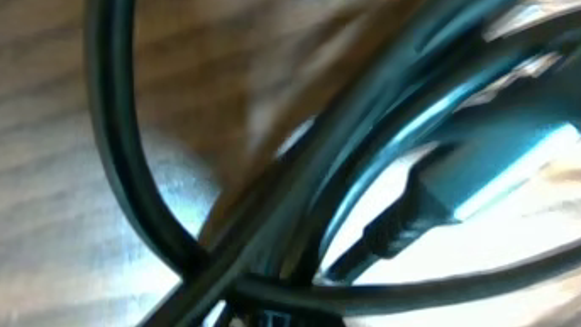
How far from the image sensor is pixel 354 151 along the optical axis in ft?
0.310

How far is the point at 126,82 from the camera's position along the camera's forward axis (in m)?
0.083

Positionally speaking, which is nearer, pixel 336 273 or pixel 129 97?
pixel 129 97

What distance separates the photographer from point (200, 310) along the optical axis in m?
0.104

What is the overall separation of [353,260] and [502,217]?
0.032 m

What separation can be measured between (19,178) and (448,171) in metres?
0.073

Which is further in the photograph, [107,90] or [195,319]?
[195,319]

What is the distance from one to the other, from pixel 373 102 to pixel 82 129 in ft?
0.157

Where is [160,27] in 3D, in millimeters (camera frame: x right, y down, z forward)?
(-20, -21, 83)

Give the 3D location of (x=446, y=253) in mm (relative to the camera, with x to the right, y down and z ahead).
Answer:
(31, 18, 113)

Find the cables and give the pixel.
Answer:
(102, 34)

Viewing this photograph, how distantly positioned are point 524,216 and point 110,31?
0.086 metres

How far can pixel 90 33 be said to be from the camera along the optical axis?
77 mm

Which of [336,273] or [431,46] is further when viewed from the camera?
[336,273]

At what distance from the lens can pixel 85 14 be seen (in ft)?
0.249

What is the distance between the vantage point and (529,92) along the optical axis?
9.1 cm

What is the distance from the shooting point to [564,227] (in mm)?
114

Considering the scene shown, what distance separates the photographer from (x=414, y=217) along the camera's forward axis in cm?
10.1
